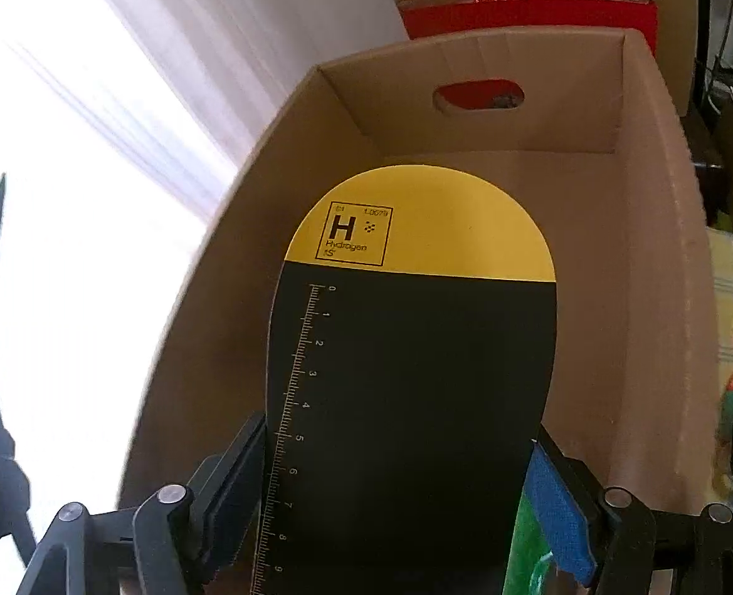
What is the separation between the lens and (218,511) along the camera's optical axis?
2.87 inches

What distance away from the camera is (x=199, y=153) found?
0.741 ft

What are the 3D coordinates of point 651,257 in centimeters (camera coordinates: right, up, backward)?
(12.7, 2.0, -13.8)

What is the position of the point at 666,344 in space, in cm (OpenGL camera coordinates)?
(10.3, -1.5, -10.3)

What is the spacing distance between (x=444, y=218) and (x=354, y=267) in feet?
0.117

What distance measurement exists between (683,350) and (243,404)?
23.2cm

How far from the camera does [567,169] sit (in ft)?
0.826

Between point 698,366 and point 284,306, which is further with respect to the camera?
point 284,306

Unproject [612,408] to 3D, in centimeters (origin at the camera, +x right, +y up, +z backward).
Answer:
(13.3, -5.9, -17.1)

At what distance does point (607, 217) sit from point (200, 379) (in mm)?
279

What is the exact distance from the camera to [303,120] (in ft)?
0.845

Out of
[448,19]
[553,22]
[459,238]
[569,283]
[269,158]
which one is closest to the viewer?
[459,238]

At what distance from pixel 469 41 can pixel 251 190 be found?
0.565 feet

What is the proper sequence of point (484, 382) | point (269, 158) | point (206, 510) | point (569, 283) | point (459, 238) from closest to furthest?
1. point (206, 510)
2. point (484, 382)
3. point (459, 238)
4. point (569, 283)
5. point (269, 158)

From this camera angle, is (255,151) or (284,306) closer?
(284,306)

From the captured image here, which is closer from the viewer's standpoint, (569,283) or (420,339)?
(420,339)

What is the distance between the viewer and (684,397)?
7.7 cm

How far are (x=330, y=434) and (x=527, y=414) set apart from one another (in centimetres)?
5.6

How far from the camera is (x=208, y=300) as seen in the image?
208 mm

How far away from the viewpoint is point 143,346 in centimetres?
32.9

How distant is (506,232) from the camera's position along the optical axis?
0.124 m

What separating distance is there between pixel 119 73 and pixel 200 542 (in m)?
0.231

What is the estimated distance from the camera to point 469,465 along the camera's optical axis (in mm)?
95
